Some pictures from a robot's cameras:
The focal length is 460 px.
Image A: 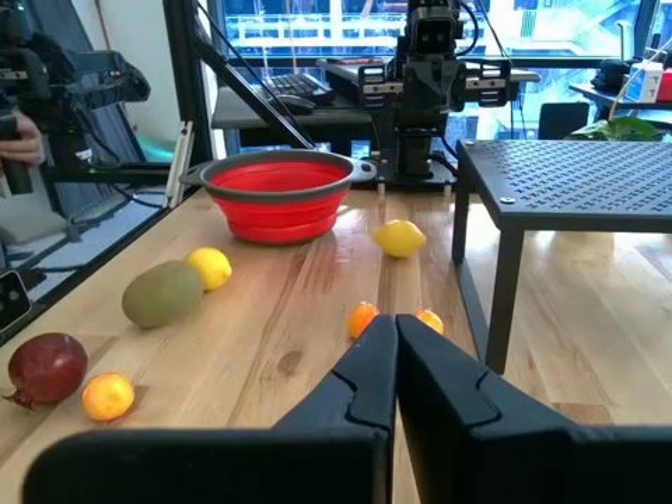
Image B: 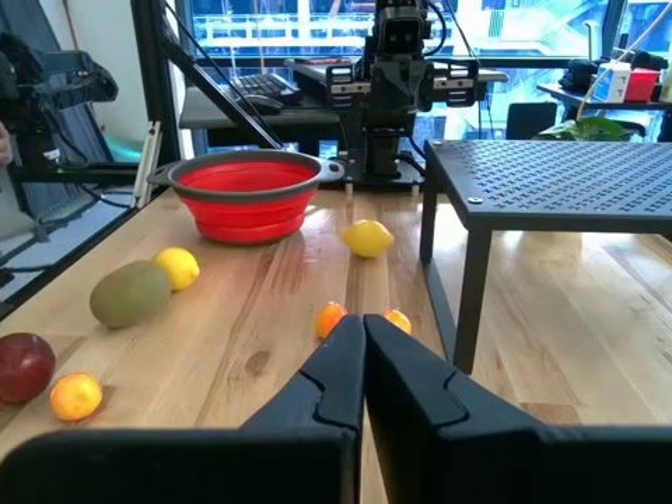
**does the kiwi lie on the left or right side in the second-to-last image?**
Left.

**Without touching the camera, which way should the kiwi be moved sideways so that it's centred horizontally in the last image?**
Right.

